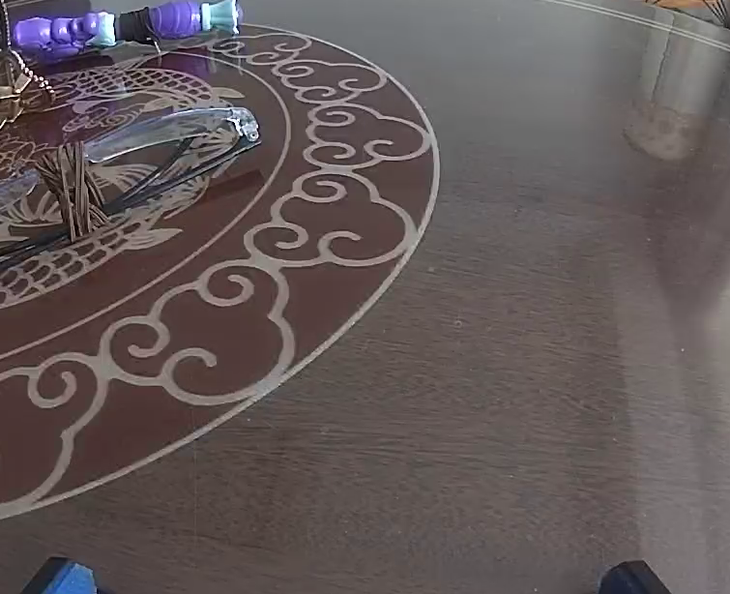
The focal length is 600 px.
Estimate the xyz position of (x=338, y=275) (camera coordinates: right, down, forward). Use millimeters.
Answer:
(-7, -6, 161)

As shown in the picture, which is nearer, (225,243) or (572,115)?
(225,243)

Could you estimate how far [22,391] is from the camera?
13.1 cm

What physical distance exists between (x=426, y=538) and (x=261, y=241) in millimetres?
98

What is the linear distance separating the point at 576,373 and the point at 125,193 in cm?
15.1

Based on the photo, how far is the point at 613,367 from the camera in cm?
14.1

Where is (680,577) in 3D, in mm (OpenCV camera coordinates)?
(67, 55, 102)

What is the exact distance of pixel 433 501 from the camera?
0.376 feet

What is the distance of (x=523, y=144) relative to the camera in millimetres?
217

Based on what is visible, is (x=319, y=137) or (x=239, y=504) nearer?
(x=239, y=504)

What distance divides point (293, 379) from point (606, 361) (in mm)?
78

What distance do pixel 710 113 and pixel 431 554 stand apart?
0.898 ft

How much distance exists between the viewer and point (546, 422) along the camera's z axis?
12.9 cm

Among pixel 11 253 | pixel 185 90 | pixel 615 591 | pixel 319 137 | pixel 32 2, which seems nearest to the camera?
pixel 615 591

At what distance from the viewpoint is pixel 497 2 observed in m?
0.36

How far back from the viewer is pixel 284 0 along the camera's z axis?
13.65 inches

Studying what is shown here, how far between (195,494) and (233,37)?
0.26m

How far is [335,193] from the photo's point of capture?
0.19 meters

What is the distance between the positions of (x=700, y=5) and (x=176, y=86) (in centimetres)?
190.0

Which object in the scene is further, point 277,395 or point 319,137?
point 319,137

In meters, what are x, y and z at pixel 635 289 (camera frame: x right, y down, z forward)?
(0.079, -0.004, 0.163)

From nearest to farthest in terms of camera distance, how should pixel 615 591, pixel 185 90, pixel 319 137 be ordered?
pixel 615 591, pixel 319 137, pixel 185 90

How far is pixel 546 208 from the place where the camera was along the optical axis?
18.8 cm
